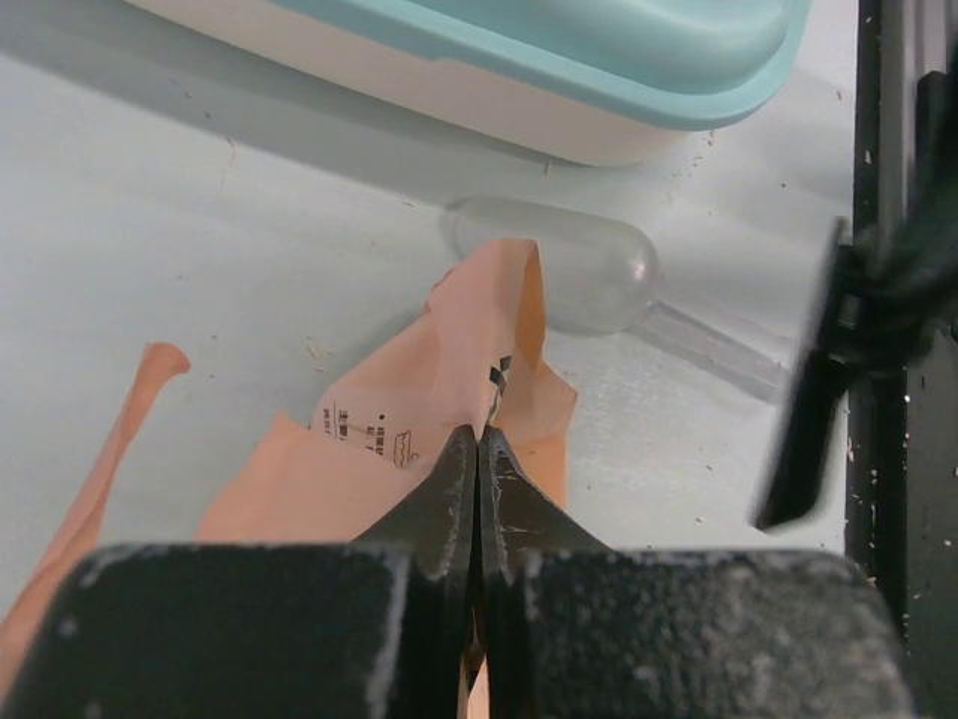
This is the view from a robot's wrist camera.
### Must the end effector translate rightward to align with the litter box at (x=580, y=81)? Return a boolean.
True

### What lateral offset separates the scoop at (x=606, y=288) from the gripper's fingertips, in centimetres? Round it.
Right by 7 centimetres.

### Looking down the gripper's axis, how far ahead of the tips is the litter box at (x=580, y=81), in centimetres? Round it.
Approximately 18 centimetres.

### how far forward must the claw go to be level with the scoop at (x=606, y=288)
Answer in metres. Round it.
Approximately 0.15 metres.

